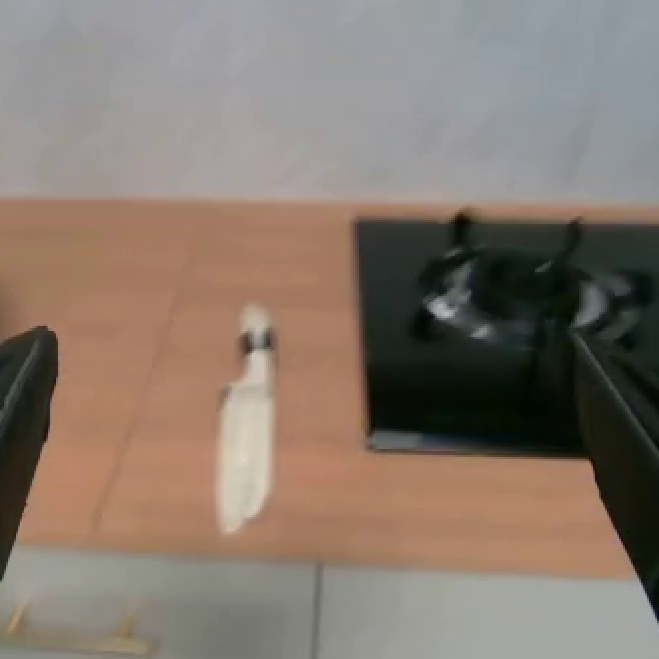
I'm wondering whether the knife is less wide than 6 centimetres. Answer yes or no.
Answer:
yes
